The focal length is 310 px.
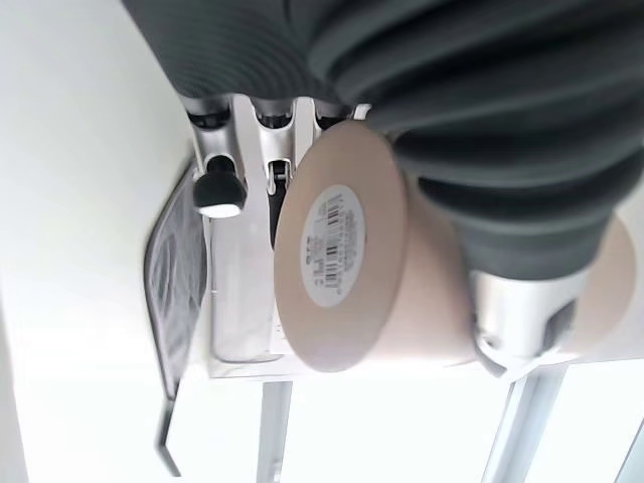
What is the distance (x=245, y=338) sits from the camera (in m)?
0.788

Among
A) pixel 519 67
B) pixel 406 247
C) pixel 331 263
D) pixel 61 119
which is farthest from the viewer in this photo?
pixel 61 119

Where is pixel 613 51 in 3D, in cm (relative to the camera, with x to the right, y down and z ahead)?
(3.9, -2.8, 4.2)

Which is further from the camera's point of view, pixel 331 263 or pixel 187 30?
pixel 331 263

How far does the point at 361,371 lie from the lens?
85 millimetres

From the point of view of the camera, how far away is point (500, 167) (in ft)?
0.180

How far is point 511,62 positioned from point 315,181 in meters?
0.067

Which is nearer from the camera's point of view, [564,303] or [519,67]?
[519,67]

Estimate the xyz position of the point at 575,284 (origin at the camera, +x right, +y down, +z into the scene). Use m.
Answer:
(0.060, 0.006, 0.076)

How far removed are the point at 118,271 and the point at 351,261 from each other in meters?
0.197

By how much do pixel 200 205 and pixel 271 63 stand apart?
5.8 centimetres

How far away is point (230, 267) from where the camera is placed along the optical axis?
729mm

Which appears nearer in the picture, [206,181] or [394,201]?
[394,201]

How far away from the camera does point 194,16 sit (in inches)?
2.43

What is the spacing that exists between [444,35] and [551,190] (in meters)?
0.033

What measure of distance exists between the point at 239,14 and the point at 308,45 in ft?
0.045

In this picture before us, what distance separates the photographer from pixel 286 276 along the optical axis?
0.117 m

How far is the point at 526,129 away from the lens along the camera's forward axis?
5.2 cm

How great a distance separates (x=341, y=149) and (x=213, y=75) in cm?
3.9

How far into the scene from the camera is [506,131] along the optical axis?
54mm

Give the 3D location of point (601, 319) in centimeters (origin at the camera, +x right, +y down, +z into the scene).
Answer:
(9.7, 2.1, 11.0)

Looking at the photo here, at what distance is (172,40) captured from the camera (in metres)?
0.068

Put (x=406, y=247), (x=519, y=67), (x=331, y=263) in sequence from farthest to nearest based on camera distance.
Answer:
1. (x=331, y=263)
2. (x=406, y=247)
3. (x=519, y=67)
